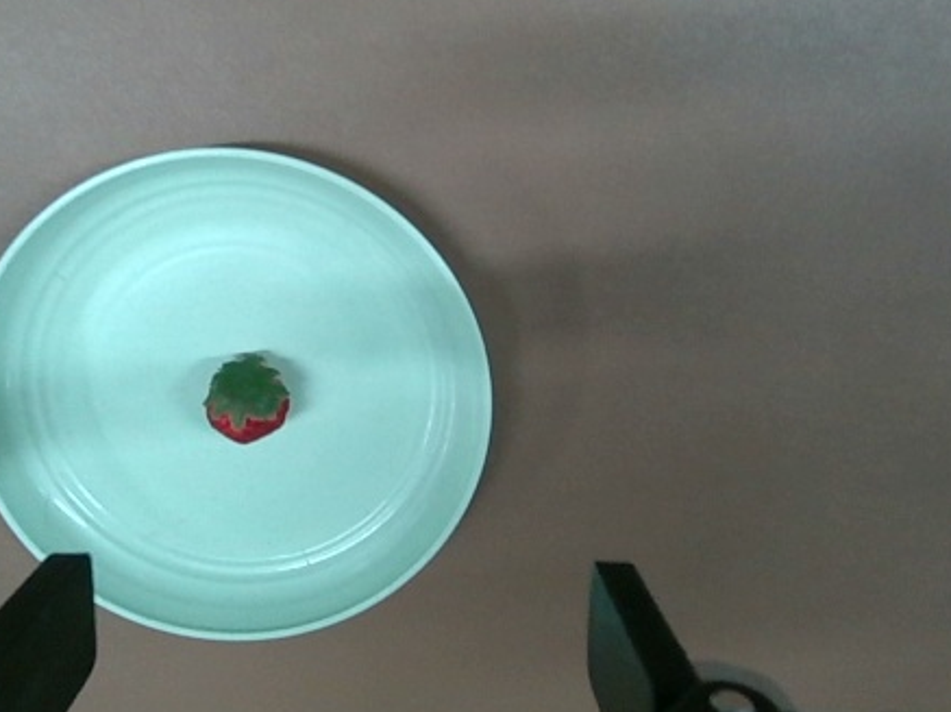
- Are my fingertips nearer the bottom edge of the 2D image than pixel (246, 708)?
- no
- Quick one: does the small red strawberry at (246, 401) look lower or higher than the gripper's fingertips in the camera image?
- higher
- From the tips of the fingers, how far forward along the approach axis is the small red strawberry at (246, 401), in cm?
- 15.0 centimetres
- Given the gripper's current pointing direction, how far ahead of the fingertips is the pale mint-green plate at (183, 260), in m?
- 0.167 metres
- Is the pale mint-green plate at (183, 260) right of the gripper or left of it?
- left
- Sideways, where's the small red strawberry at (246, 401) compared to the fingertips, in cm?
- left by 4.5 centimetres
